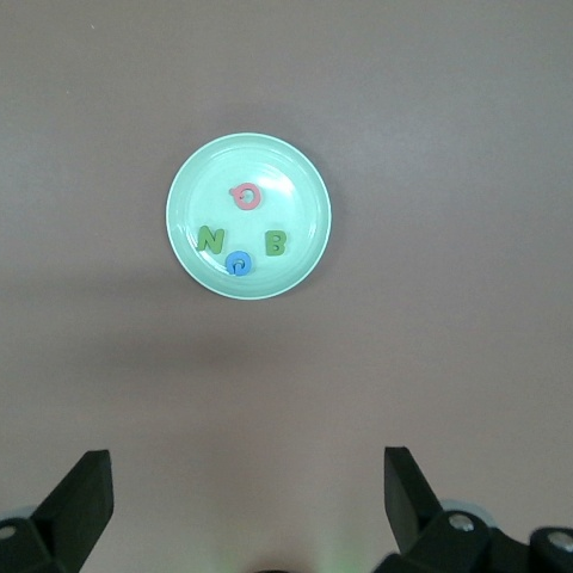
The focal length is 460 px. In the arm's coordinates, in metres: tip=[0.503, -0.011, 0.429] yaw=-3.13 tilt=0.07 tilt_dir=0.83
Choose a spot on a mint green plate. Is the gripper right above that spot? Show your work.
Mint green plate: pixel (247, 202)
Spot straight below the gripper: (282, 280)
Offset right in the picture ≈ -0.043 m
Offset up in the picture ≈ 0.096 m
Picture right, in the arm's axes = (cos(yaw), sin(yaw)) = (cos(-3.13), sin(-3.13)) = (-1.000, -0.012)
Picture up, in the arm's axes = (-sin(yaw), cos(yaw)) = (0.012, -1.000)
Move = offset right × picture right + offset up × picture up = -0.043 × (-1.000, -0.012) + 0.096 × (0.012, -1.000) = (0.044, -0.095) m
Target = tip + move = (0.503, -0.011) + (0.044, -0.095) = (0.547, -0.106) m
Distance to move = √(0.044² + (-0.095)²) = 0.105 m
Lined up (within 0.02 m)? 0.105 ≥ 0.02, so no
